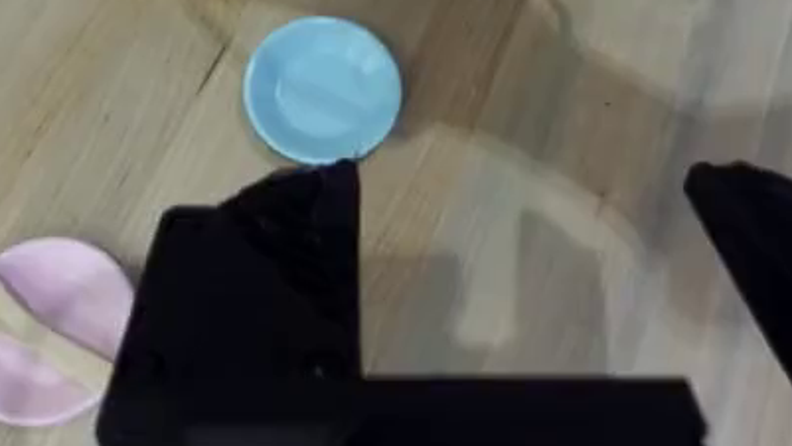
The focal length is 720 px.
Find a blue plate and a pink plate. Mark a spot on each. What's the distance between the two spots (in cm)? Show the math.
Blue plate: pixel (320, 75), depth ≈ 37.2 cm
Pink plate: pixel (58, 273), depth ≈ 32.3 cm
Gap across the image ≈ 14.8 cm
Depth gap = 37.2 - 32.3 = 4.9 cm
Total distance = √(gap across the image² + depth gap²) = √(14.8² + 4.9²) = 15.6 cm
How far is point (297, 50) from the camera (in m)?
0.37
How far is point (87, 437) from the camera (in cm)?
31.1
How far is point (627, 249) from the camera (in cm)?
36.4
